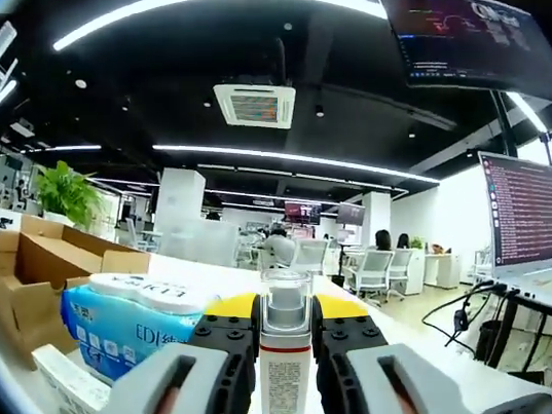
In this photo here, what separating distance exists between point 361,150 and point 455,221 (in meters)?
2.678

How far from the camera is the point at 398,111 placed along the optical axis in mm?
2563

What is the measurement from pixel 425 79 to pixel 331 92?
248.1 centimetres

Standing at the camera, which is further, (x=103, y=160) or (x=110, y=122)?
(x=103, y=160)

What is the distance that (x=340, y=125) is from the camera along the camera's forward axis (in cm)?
314.7

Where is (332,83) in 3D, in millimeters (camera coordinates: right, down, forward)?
(697, -1515, 2292)

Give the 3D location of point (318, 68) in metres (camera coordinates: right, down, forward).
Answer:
(0.480, -1.579, 2.070)

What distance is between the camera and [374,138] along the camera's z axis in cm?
337.3

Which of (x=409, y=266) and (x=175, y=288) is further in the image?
(x=409, y=266)

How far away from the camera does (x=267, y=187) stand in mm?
5179

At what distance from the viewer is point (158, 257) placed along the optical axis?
3.070ft

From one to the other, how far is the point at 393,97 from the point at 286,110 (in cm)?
148.2

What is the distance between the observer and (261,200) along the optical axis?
507.1 centimetres

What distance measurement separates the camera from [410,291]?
10.293 feet

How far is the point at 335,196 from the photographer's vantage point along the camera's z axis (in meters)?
5.469

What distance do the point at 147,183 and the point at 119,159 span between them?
3.114 feet

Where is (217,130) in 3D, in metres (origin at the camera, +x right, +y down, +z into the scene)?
(-1.004, -1.292, 3.444)

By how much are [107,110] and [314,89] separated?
3.381 m

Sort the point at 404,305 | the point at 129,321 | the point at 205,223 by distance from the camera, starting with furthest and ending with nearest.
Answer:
the point at 404,305
the point at 205,223
the point at 129,321

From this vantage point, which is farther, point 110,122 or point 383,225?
point 383,225

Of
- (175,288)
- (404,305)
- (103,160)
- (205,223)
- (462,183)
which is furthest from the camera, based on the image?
(103,160)

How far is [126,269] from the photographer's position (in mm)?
279

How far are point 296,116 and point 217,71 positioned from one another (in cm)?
137.1
